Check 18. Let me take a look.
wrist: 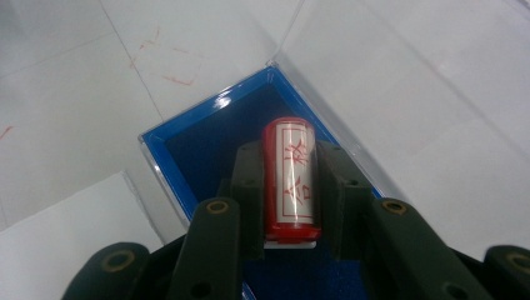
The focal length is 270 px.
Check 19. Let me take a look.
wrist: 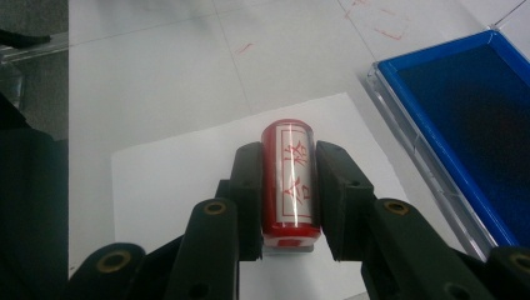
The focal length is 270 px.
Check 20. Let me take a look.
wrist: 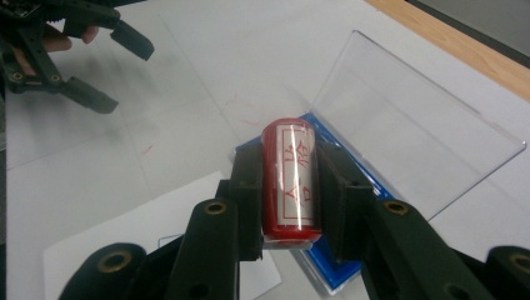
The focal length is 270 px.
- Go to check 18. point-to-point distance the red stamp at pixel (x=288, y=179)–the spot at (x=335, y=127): 8.9 cm
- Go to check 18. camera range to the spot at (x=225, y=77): 17.2 cm
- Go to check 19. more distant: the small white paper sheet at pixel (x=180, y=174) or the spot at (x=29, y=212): The spot at (x=29, y=212)
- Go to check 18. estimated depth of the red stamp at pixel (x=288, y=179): 8.3 cm
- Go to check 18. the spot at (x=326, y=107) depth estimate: 16.7 cm
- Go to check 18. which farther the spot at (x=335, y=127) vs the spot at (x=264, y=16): The spot at (x=264, y=16)
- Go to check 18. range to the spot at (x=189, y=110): 14.3 cm
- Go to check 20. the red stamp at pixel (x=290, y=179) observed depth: 8.6 cm
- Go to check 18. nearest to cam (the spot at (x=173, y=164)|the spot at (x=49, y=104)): The spot at (x=173, y=164)
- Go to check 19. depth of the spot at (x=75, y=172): 15.0 cm
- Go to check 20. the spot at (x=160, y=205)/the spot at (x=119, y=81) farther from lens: The spot at (x=119, y=81)
